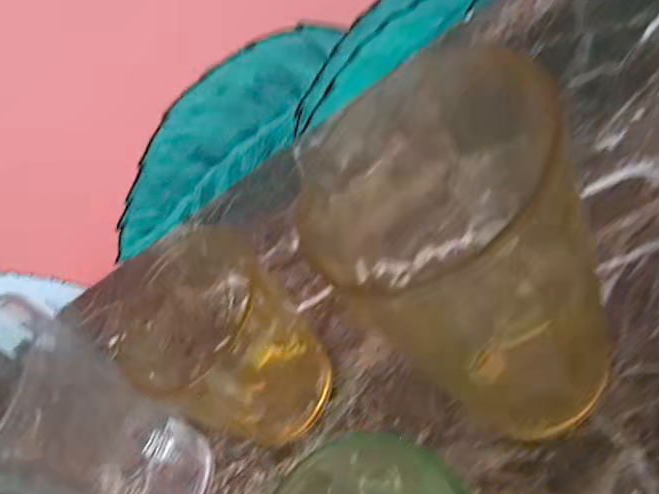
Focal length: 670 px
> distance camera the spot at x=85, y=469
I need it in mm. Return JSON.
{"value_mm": 300}
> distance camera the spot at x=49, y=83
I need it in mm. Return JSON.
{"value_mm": 452}
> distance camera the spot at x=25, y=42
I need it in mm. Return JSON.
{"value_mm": 433}
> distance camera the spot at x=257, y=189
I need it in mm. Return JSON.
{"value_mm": 486}
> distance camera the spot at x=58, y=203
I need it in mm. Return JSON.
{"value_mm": 506}
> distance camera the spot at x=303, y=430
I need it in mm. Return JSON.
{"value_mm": 358}
